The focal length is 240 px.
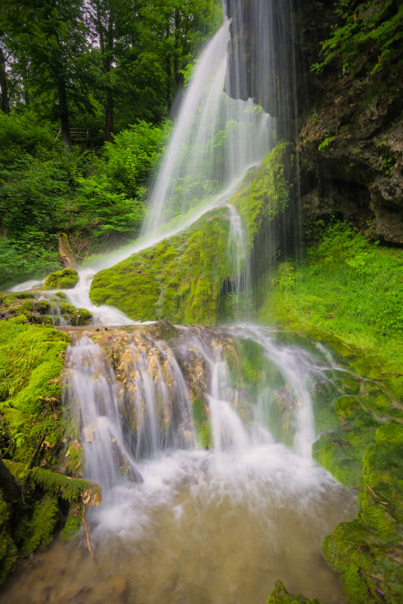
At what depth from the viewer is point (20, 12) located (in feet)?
39.2

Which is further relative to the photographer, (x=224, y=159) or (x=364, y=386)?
(x=224, y=159)

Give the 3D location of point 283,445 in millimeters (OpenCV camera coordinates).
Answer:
(1265, 2210, 3750)

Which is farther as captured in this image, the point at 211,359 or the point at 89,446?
the point at 211,359

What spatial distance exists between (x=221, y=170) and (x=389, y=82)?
9.26 meters

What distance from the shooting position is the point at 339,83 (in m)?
5.38

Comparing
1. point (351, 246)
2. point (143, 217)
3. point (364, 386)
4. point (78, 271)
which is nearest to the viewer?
point (364, 386)

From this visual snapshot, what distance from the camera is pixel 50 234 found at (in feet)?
35.5

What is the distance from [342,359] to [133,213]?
10.8 meters

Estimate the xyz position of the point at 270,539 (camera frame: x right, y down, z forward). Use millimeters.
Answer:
(667, 2306, 2369)

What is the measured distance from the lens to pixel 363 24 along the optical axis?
4.05 metres

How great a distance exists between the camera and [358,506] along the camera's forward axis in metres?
2.60

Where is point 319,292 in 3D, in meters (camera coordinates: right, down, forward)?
(3.13, -0.25, 6.49)

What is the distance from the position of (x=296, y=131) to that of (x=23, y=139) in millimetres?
15860

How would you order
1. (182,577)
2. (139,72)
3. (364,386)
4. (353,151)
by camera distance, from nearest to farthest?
(182,577), (364,386), (353,151), (139,72)

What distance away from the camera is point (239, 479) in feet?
10.4

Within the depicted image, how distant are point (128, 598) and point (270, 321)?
561 cm

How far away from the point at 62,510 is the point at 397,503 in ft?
10.1

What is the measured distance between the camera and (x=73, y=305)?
21.6 ft

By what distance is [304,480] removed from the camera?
3107 mm

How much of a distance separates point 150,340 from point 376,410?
11.6ft

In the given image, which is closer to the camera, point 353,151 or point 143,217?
point 353,151

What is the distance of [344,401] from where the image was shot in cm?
361
